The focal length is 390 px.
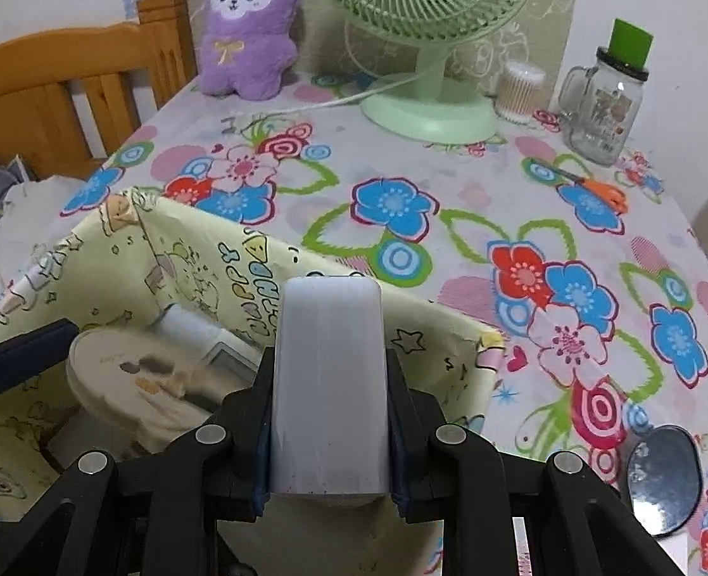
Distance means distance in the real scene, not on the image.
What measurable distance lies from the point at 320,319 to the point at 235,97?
1.520 ft

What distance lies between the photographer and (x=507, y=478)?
0.234 feet

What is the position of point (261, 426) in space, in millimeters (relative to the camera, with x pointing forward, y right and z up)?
(82, -20, -31)

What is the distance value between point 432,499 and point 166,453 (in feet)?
0.177

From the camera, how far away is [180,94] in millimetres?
471

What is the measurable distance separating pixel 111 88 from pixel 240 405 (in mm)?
681

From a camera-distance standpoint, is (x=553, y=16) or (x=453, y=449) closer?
(x=453, y=449)

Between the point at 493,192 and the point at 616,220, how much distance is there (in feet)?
0.479

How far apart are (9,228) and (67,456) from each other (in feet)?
1.337

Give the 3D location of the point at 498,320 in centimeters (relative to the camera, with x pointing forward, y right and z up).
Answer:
(25.7, 10.0, -2.3)

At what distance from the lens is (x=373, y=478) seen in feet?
0.256

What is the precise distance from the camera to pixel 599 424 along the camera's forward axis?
8.17 inches

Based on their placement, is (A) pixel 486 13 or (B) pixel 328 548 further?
(A) pixel 486 13

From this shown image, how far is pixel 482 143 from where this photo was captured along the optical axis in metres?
0.406

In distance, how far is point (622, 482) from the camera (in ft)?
0.596

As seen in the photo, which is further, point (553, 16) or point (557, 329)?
point (553, 16)

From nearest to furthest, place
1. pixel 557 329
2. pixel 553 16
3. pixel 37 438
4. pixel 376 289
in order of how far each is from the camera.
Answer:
pixel 376 289 < pixel 37 438 < pixel 557 329 < pixel 553 16

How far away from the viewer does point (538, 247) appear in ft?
1.002

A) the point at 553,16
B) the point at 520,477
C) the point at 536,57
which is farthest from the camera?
the point at 536,57

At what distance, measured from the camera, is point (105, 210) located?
16.4 centimetres

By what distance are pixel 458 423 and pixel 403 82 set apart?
1.298ft

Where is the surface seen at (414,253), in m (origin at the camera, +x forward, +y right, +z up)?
(0.290, 0.046, 0.025)

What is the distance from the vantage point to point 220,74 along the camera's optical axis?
421mm
